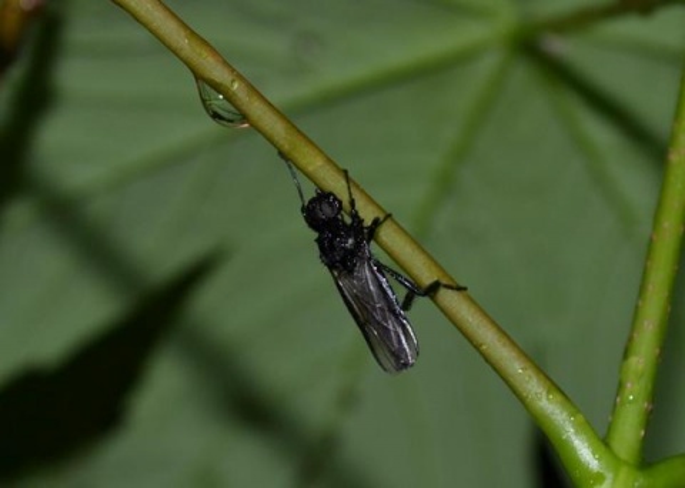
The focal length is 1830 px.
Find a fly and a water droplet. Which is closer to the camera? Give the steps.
Fly: at (366, 277), depth ≈ 9.9 cm
Water droplet: at (220, 106), depth ≈ 7.1 cm
Depths: 7.1 < 9.9
Answer: water droplet
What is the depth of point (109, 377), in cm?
10.5
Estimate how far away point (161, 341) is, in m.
0.104
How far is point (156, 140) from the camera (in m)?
0.102
